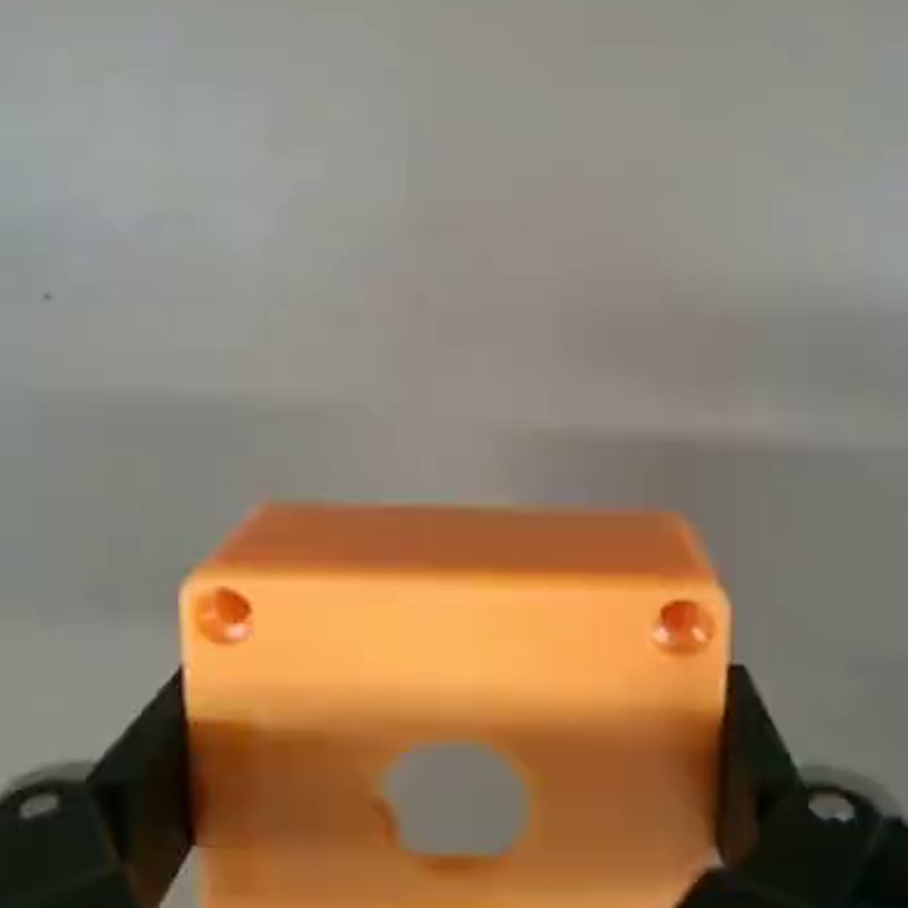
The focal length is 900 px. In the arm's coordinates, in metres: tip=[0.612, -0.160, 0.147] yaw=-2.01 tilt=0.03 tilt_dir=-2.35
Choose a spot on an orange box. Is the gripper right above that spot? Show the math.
Orange box: pixel (355, 635)
Going straight down, the gripper lands at: (485, 483)
Offset right in the picture ≈ -0.015 m
Offset up in the picture ≈ 0.022 m, after correcting for the viewing angle (in raw pixels, the point is below the landing spot)
Picture right, in the arm's axes = (cos(yaw), sin(yaw)) = (cos(-2.01), sin(-2.01)) = (-0.425, -0.905)
Picture up, in the arm's axes = (-sin(yaw), cos(yaw)) = (0.905, -0.425)
Move = offset right * picture right + offset up * picture up = -0.015 * (-0.425, -0.905) + 0.022 * (0.905, -0.425) = (0.026, 0.004) m
New position = tip + move = (0.612, -0.160) + (0.026, 0.004) = (0.638, -0.156) m
Length of the move = sqrt(0.026^2 + 0.004^2) = 0.026 m
Lined up (within 0.02 m)? 0.026 >= 0.02, so no
